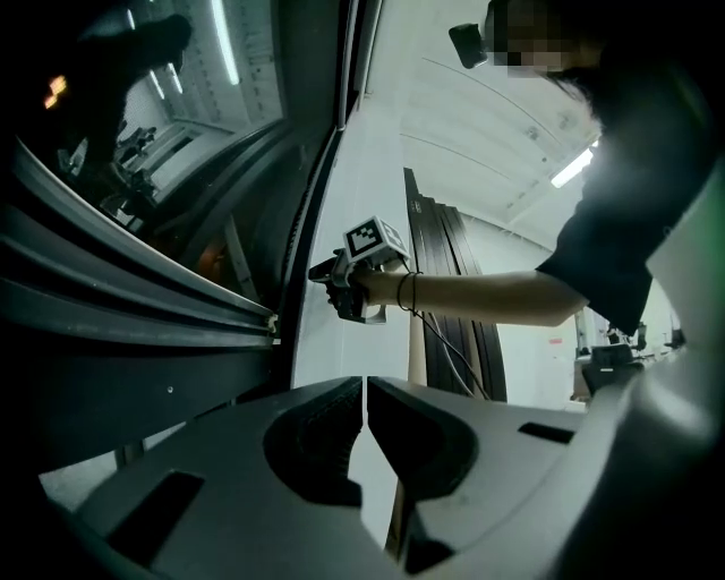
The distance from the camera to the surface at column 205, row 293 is 12.2 centimeters.
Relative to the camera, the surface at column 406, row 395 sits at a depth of 7.3 centimeters.
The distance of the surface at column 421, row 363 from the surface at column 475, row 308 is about 30.2 centimeters.
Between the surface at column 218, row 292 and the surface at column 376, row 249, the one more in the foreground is the surface at column 218, row 292.
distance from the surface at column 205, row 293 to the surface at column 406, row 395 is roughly 17.7 centimeters
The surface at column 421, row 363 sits 44.1 centimeters from the camera.
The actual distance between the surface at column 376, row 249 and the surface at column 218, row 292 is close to 19.4 centimeters.
